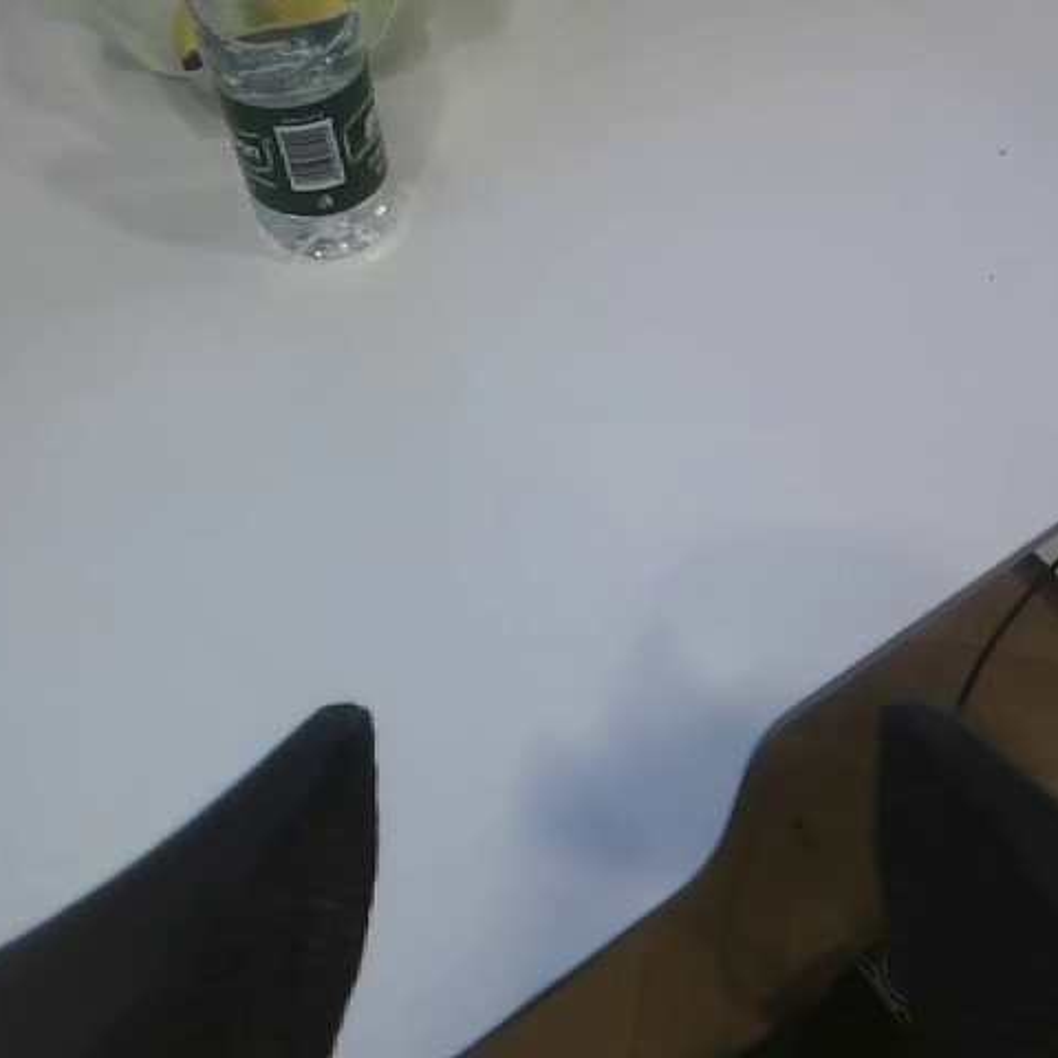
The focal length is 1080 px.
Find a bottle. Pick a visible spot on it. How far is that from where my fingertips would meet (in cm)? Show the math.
Where the fingertips would meet: at (630, 777), depth: about 12.0 cm
Bottle: at (287, 60), depth: about 38.9 cm
Forward = object depth - fingertip depth = 38.9 - 12.0 = 26.9 cm
Right of the fingertips: about -11.7 cm
Down from the fingertips: about -18.6 cm
Total distance = sqrt(forward^2 + right^2 + down^2) = sqrt(26.9^2 + (-11.7)^2 + (-18.6)^2) = 34.7 cm
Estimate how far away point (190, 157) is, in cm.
50.3
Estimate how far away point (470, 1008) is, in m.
0.314
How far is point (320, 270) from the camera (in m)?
0.468
